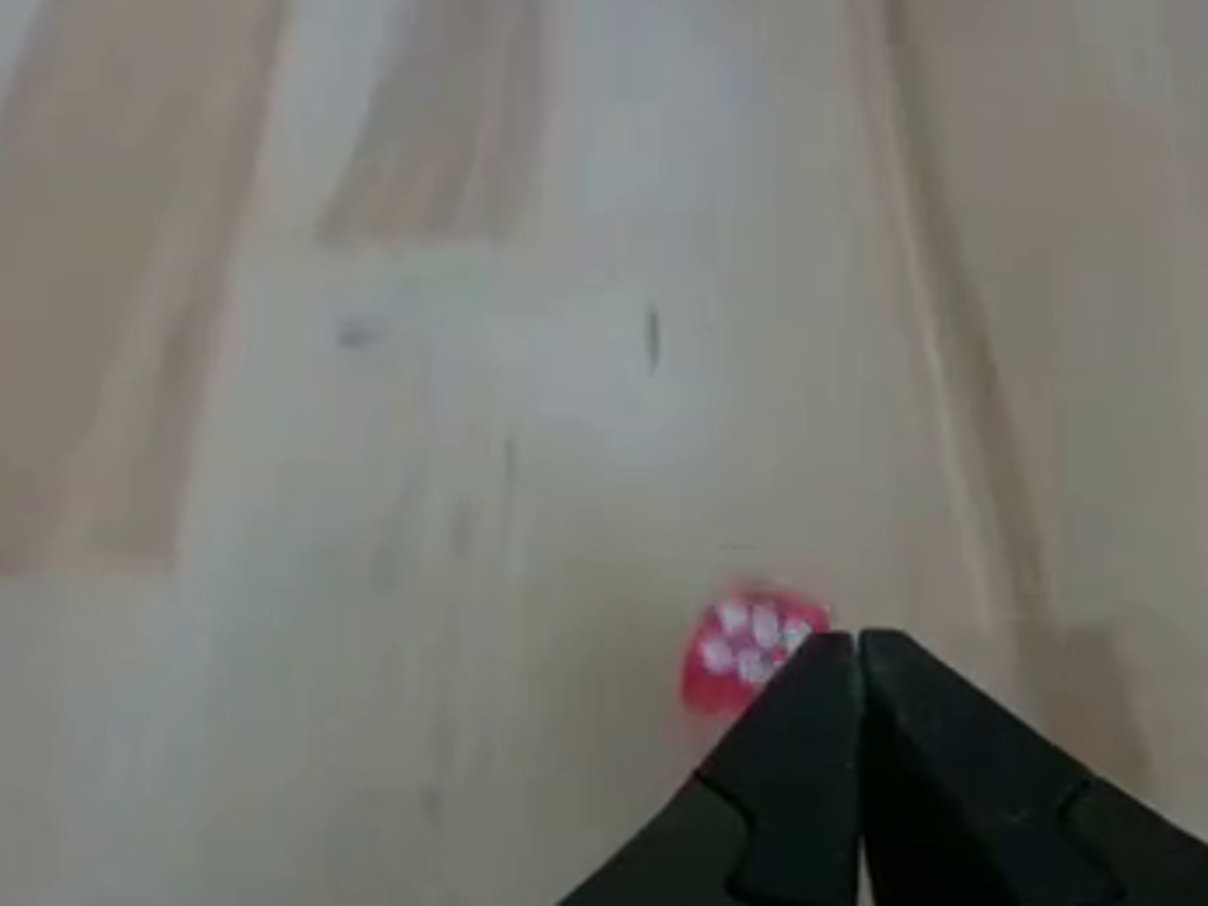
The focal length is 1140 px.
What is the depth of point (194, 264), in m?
0.164
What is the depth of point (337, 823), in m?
0.123
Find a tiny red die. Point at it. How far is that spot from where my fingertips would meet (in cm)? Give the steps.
Where the fingertips would meet: pixel (878, 691), depth ≈ 10.9 cm
Tiny red die: pixel (754, 627), depth ≈ 12.8 cm
Forward = object depth - fingertip depth = 12.8 - 10.9 = 1.9 cm
Right of the fingertips ≈ -1.2 cm
Down from the fingertips ≈ -0.4 cm
Distance = √(forward² + right² + down²) = √(1.9² + (-1.2)² + (-0.4)²) = 2.3 cm
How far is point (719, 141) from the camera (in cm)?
17.2
